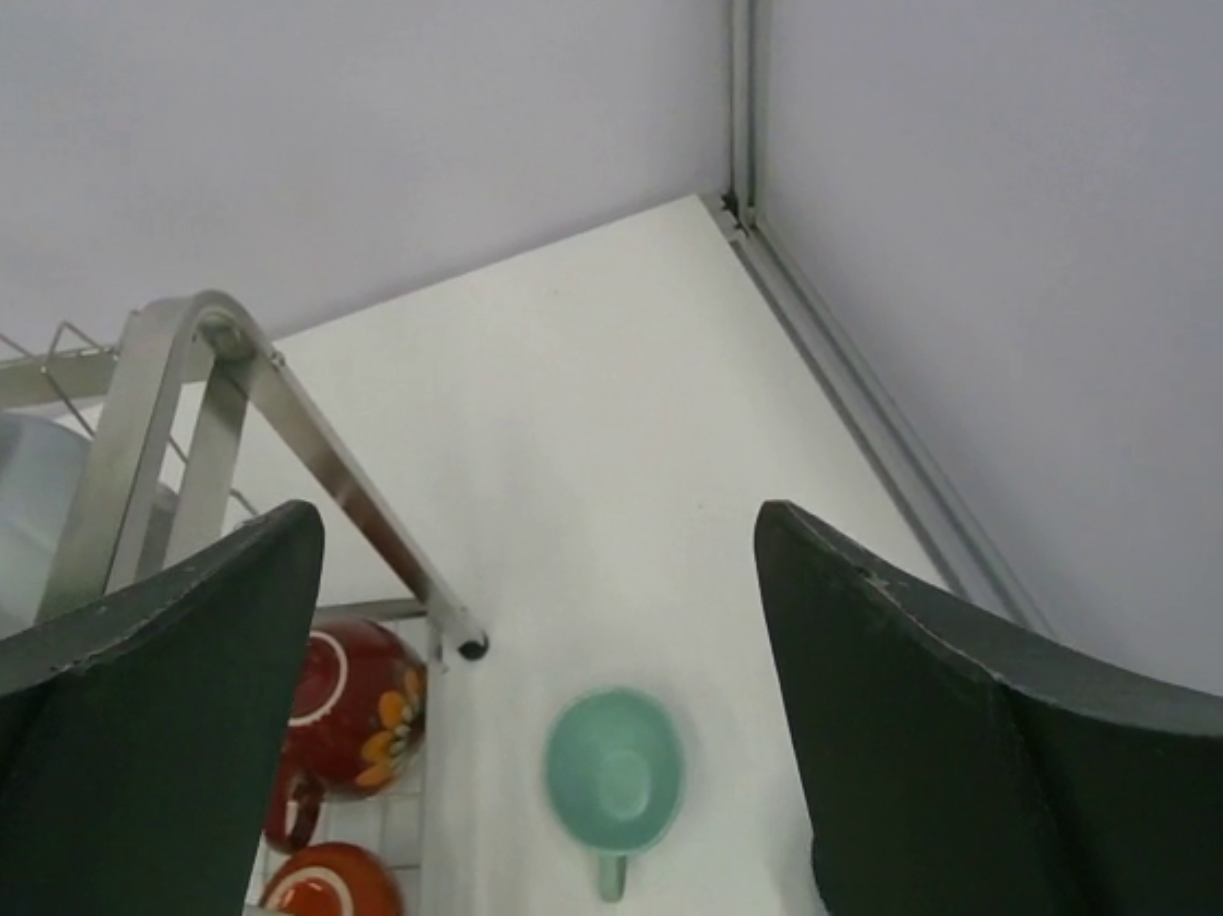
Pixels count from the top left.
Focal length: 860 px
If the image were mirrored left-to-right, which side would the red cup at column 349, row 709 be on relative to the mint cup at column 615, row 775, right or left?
right
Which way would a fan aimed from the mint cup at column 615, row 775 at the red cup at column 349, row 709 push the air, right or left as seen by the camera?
left
